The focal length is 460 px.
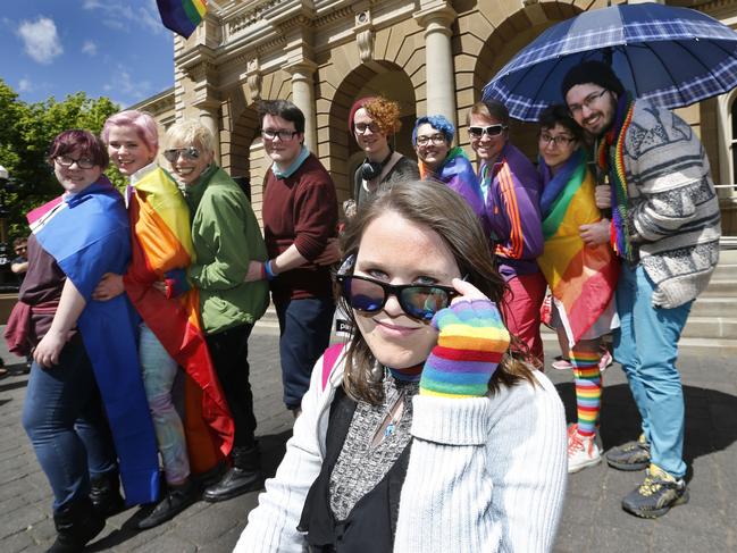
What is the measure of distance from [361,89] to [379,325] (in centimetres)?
1356

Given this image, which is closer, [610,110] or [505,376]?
[505,376]

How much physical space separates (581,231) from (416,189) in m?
1.65

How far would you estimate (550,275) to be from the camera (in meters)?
2.65

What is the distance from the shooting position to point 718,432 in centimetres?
295

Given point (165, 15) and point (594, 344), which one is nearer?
point (594, 344)

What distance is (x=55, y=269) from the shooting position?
2242mm

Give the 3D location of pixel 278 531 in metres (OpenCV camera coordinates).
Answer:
(-0.24, 0.67, 1.21)

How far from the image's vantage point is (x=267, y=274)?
2631 mm

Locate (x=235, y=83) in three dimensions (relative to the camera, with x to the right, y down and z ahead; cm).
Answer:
(-433, -629, 1498)

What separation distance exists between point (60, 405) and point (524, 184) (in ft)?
8.57

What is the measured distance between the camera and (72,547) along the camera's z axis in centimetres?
217

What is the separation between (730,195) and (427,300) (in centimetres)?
1057

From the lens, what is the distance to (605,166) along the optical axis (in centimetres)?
239

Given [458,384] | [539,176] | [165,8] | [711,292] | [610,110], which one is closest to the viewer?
[458,384]

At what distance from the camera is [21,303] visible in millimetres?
2297

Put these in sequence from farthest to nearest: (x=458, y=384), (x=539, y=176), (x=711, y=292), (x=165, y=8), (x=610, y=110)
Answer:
(x=165, y=8) → (x=711, y=292) → (x=539, y=176) → (x=610, y=110) → (x=458, y=384)

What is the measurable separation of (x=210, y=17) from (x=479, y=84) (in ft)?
32.7

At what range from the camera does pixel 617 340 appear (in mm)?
2555

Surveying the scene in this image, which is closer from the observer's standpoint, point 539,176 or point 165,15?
point 539,176

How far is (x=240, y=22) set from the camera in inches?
594

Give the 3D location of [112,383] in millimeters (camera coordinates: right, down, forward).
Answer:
(-1295, 541, 2332)

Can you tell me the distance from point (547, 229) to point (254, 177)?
46.1 ft
